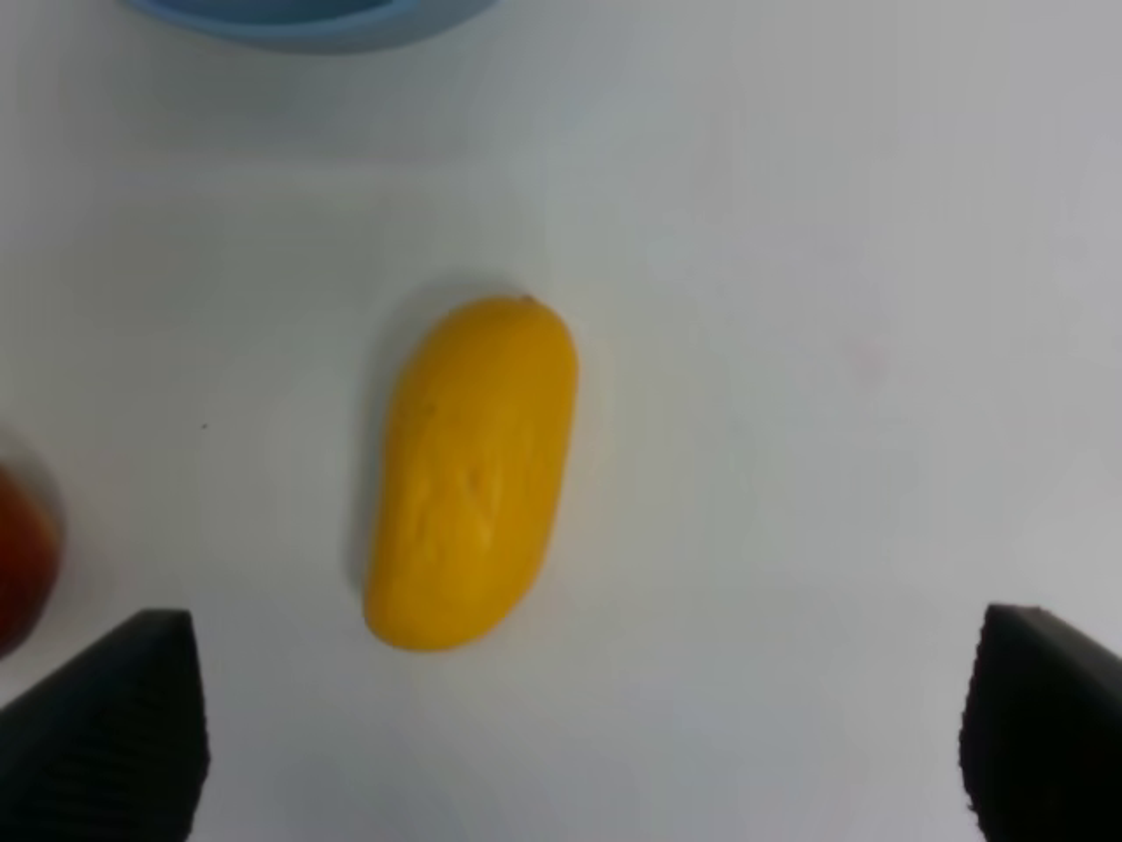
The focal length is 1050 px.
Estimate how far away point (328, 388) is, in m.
0.336
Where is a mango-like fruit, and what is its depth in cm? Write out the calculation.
Position in the image: (481, 407)
Edges: (444, 647), (498, 297)
Size in the image = √((498 - 444)² + (647 - 297)²) = 354 px
Physical size ≈ 9.9 cm
Depth = focal length × physical size / size in the image = 1050 × 9.9 / 354 = 29.4 cm
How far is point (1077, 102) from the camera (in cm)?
31.2
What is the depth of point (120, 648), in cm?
10.5
